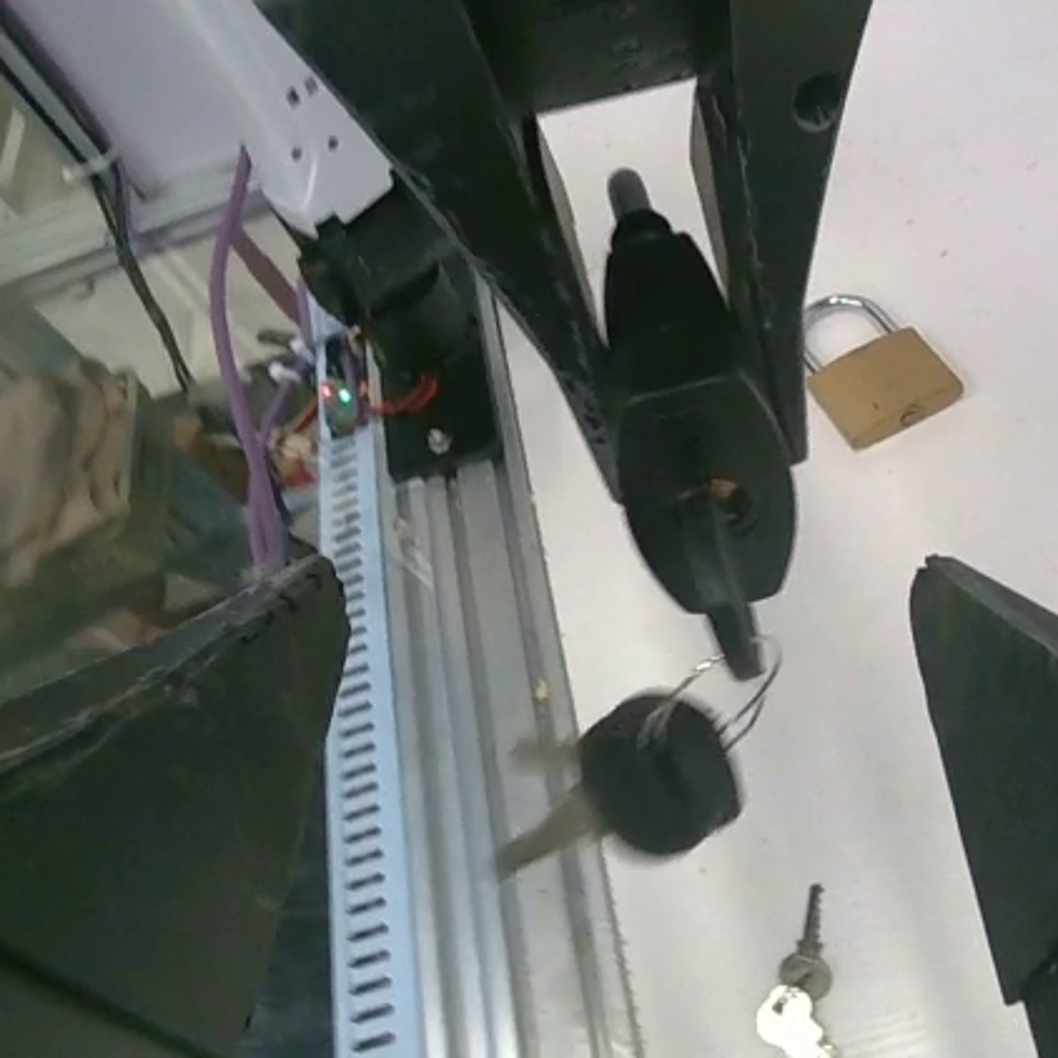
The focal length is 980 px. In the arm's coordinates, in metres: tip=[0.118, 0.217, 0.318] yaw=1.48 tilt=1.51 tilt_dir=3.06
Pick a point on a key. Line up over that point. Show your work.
Key: at (806, 971)
Spot straight below the gripper: (821, 937)
Gap right in the picture ≈ -0.007 m
Gap up in the picture ≈ -0.013 m
Picture right, in the arm's axes = (cos(yaw), sin(yaw)) = (cos(1.48), sin(1.48)) = (0.091, 0.996)
Picture up, in the arm's axes = (-sin(yaw), cos(yaw)) = (-0.996, 0.091)
Move = gap right × picture right + gap up × picture up = -0.007 × (0.091, 0.996) + (-0.013) × (-0.996, 0.091) = (0.012, -0.008) m
Goal = tip + move = (0.118, 0.217) + (0.012, -0.008) = (0.130, 0.209) m
Length of the move = √(0.012² + (-0.008)²) = 0.014 m
Lined up before moving (within 0.02 m)? 0.014 < 0.02, so yes
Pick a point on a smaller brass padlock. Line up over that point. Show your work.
Smaller brass padlock: at (891, 382)
Spot straight below the gripper: (821, 937)
Gap right in the picture ≈ 0.067 m
Gap up in the picture ≈ 0.264 m
Picture right, in the arm's axes = (cos(yaw), sin(yaw)) = (cos(1.48), sin(1.48)) = (0.091, 0.996)
Picture up, in the arm's axes = (-sin(yaw), cos(yaw)) = (-0.996, 0.091)
Move = gap right × picture right + gap up × picture up = 0.067 × (0.091, 0.996) + 0.264 × (-0.996, 0.091) = (-0.257, 0.091) m
Goal = tip + move = (0.118, 0.217) + (-0.257, 0.091) = (-0.139, 0.308) m
Length of the move = √((-0.257)² + 0.091²) = 0.273 m
Lined up before moving (within 0.02 m)? 0.273 ≥ 0.02, so no
